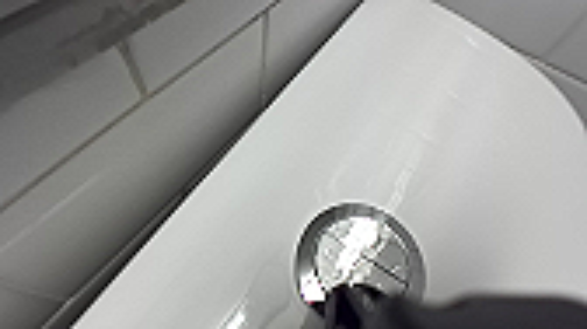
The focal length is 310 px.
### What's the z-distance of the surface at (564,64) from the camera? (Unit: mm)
About 273 mm from the camera.

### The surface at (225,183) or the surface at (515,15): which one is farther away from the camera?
Looks like the surface at (515,15).

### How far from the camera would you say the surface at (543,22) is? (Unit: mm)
Roughly 262 mm from the viewpoint.

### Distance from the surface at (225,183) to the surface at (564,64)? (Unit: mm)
I'd say 309 mm.

